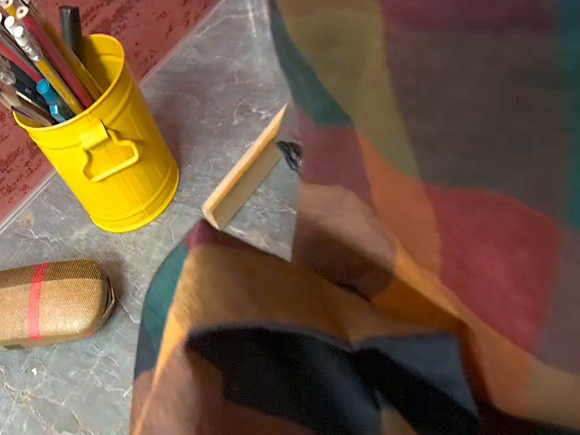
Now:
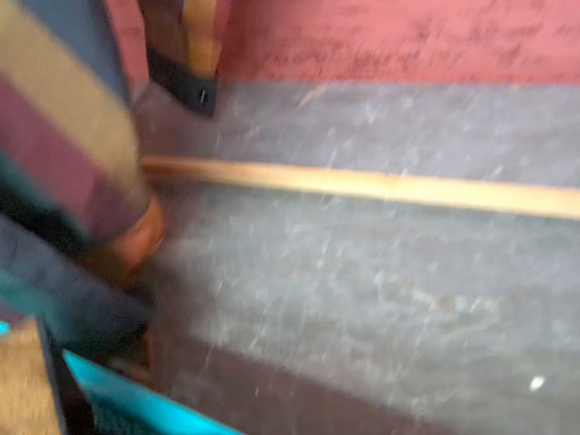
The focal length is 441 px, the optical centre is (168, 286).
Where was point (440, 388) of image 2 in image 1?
out of view
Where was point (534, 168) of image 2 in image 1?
out of view
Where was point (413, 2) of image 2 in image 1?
out of view
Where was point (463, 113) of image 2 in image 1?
out of view
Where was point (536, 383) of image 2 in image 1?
out of view
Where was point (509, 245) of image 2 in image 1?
out of view
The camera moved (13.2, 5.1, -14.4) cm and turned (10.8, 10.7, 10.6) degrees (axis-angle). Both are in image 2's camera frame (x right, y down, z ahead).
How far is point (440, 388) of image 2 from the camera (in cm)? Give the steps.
Match in image 1: out of view, so can't triangulate
Depth by eye ≈ 28.9 cm
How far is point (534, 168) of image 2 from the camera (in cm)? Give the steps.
Match in image 1: out of view, so can't triangulate
Depth by eye ≈ 35.3 cm
